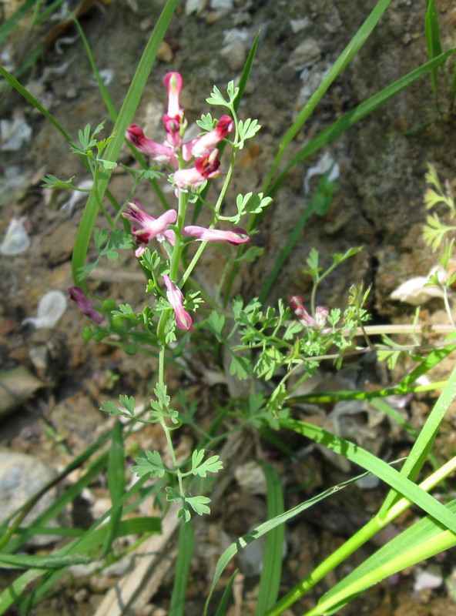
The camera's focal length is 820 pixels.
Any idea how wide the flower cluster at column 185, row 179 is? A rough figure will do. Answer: 2 centimetres.
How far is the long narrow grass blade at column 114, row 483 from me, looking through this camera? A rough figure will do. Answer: 18 centimetres.
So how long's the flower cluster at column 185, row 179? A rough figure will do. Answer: 4 centimetres.
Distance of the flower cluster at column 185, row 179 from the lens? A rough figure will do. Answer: 12 centimetres.
